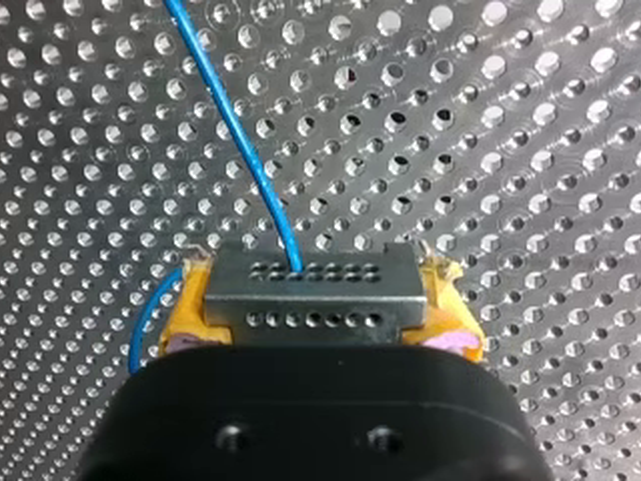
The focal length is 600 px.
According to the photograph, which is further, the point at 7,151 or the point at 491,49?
the point at 7,151

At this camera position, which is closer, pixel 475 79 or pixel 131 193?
pixel 475 79

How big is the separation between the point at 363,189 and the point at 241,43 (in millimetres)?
83

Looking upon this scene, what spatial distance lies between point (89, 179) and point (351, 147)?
142 mm

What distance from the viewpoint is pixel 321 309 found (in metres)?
0.117

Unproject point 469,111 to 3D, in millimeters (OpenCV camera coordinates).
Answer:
(61, -53, 250)

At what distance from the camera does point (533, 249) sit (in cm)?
27.4

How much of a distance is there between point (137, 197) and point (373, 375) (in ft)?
0.839

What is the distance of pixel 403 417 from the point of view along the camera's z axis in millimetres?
76

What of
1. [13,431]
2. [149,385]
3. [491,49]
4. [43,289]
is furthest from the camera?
[13,431]

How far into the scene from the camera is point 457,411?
0.078 m

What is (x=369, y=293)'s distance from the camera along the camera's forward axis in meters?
0.118

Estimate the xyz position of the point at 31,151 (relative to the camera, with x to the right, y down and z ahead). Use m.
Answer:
(-0.151, -0.046, 0.316)

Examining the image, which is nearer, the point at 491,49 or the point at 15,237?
the point at 491,49

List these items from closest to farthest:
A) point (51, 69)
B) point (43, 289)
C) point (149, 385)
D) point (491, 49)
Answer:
point (149, 385) < point (491, 49) < point (51, 69) < point (43, 289)

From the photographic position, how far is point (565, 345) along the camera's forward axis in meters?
0.296

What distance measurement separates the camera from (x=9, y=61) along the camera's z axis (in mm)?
294

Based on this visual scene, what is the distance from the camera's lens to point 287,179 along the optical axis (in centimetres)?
28.5

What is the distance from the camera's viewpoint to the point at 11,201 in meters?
0.337

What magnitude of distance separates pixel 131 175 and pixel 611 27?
0.225 m

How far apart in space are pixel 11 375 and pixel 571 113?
0.384m

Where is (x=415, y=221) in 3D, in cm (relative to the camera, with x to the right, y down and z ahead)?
(4.4, -0.9, 28.1)

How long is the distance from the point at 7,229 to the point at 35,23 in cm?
12.5
